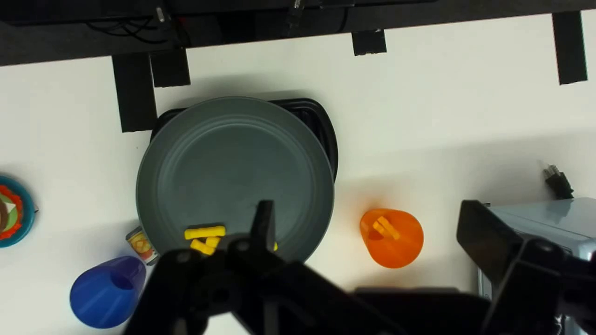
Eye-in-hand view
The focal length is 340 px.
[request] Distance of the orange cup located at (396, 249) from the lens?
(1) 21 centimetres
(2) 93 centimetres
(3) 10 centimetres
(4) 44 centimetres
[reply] (4) 44 centimetres
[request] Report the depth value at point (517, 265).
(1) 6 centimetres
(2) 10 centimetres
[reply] (2) 10 centimetres
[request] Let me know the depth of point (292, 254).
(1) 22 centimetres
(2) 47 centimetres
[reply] (2) 47 centimetres
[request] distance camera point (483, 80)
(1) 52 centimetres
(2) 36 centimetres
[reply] (1) 52 centimetres
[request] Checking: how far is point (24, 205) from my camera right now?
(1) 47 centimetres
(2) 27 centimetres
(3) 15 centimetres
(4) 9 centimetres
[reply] (1) 47 centimetres
